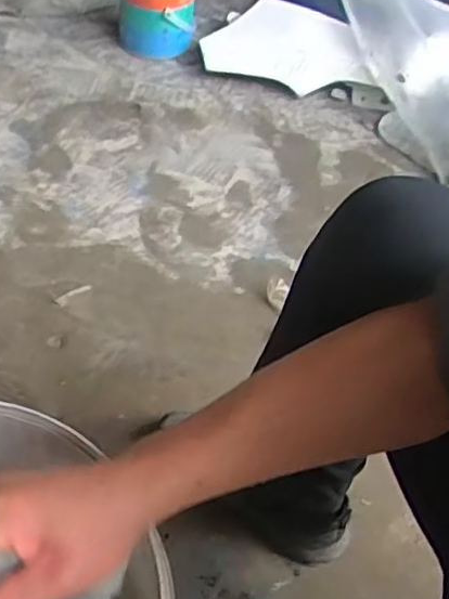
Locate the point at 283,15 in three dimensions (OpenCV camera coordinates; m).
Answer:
(0.118, -0.615, 1.583)

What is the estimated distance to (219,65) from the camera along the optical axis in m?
1.541

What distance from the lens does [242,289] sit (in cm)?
112.5

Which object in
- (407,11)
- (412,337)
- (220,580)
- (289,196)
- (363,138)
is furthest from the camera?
(407,11)

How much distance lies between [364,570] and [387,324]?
537 mm

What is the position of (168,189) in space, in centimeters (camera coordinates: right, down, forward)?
(-10.9, -19.8, 124.7)

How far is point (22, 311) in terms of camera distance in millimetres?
1005

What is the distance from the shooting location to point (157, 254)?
1144mm

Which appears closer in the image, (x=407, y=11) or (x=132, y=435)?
(x=132, y=435)

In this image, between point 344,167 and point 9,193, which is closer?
point 9,193

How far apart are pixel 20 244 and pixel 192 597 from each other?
64.5 cm

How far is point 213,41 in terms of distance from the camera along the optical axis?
1516mm

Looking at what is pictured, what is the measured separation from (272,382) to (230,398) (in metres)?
0.028

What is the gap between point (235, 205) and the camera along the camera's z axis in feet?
4.151

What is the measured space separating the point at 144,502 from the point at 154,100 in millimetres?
1210

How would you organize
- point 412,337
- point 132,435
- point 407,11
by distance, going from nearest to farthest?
point 412,337
point 132,435
point 407,11

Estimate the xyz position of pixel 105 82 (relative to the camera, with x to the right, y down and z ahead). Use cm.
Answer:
(-25.7, -44.7, 143.0)

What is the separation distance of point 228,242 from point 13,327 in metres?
0.416

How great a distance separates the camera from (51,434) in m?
0.482

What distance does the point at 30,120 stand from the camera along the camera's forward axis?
4.314 feet

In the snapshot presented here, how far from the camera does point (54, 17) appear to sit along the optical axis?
1568mm

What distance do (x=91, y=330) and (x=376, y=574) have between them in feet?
1.739
